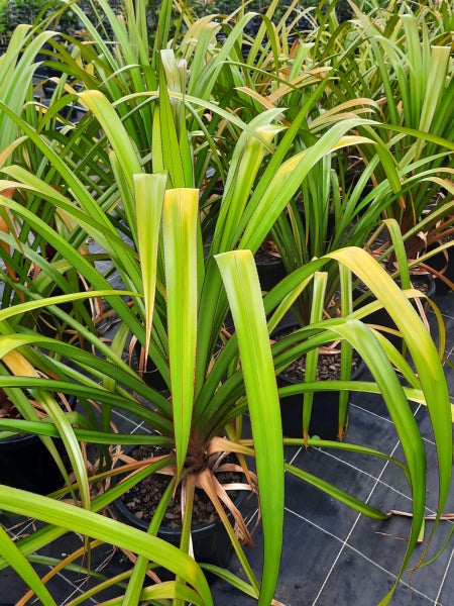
Prompt: how far away is the green strap leaf at (181,306) from the camera in this shot
Response: 96.3 centimetres

Prompt: How far is the black plastic pot at (201,534) from where the picture was taken?
Response: 127.0 centimetres

Prompt: How far into the scene is the point at (317,516), counting from the camera?
Response: 155.7 centimetres

Prompt: Could you check which is nearer to the camera, the point at (142,127) or the point at (364,341)?
Response: The point at (364,341)

Prompt: What is the distance between the camera and the point at (241,313)?
Response: 91.1 centimetres

Prompt: Using depth, how far is the black plastic pot at (201,534) from the point at (142,127)?
Response: 96.7 centimetres

